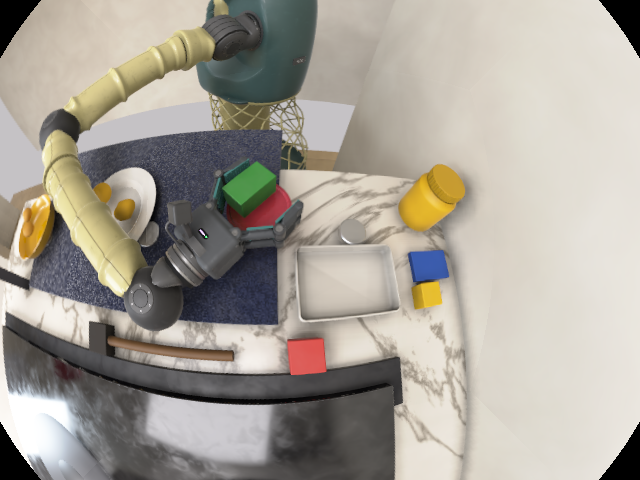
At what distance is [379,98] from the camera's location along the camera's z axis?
0.704 meters

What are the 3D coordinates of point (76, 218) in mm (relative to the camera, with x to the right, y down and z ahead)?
(-341, -30, 173)

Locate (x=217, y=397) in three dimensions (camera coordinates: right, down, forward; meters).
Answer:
(-0.155, 0.238, 0.251)

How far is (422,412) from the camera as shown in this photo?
0.296 m

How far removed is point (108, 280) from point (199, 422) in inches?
9.24

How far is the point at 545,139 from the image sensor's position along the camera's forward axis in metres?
0.180

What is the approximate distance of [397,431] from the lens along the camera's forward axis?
27.7 cm

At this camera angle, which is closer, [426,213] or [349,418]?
[349,418]

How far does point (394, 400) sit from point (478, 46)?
0.692 meters

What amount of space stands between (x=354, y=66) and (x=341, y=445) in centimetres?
240.9

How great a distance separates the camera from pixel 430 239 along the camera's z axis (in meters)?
0.441

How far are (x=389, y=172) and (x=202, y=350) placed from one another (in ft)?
2.313

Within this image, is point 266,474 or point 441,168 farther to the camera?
point 441,168

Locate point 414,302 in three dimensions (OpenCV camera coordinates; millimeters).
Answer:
(175, 116, 374)

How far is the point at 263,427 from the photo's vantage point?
229 mm

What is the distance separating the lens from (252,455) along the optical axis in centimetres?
20.4

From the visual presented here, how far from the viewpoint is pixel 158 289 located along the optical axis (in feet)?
0.681

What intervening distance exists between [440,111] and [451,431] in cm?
71.9

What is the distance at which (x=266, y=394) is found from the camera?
0.882 feet

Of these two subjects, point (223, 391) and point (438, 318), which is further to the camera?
point (438, 318)

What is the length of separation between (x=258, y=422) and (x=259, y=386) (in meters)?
0.058
